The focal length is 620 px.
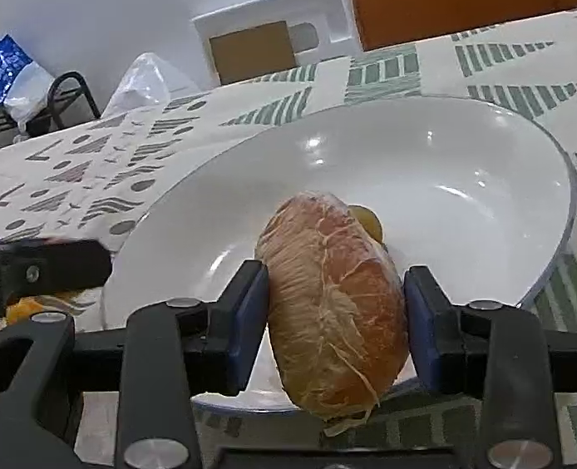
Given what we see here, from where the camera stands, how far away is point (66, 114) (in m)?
1.965

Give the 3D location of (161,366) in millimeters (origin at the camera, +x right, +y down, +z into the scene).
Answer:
(-17, 18, 80)

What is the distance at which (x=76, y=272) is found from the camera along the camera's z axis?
0.179 m

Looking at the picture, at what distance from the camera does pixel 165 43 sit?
184.4 centimetres

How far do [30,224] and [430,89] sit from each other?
1.020 feet

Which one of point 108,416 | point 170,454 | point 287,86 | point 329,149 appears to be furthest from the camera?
point 287,86

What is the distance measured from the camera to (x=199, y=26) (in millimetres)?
1744

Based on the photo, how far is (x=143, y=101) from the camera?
1719mm

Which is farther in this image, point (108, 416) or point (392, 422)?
point (108, 416)

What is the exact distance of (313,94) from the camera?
18.38 inches

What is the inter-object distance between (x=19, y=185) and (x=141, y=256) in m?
0.293

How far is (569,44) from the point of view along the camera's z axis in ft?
1.292

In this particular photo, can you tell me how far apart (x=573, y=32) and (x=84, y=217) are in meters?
0.376

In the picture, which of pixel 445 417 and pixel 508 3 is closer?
pixel 445 417

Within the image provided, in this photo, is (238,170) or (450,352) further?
(238,170)

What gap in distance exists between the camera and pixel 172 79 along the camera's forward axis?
1.755m

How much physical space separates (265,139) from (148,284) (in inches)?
4.32

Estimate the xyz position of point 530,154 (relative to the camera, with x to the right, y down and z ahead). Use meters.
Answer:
(0.104, -0.033, 0.251)

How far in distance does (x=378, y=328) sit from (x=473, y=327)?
2.7cm

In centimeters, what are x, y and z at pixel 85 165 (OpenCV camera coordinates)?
(-17.4, -5.5, 50.9)

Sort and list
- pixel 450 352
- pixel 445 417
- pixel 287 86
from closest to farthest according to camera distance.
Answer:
pixel 450 352 < pixel 445 417 < pixel 287 86

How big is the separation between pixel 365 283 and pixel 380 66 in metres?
0.379

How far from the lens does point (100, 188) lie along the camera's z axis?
0.444m
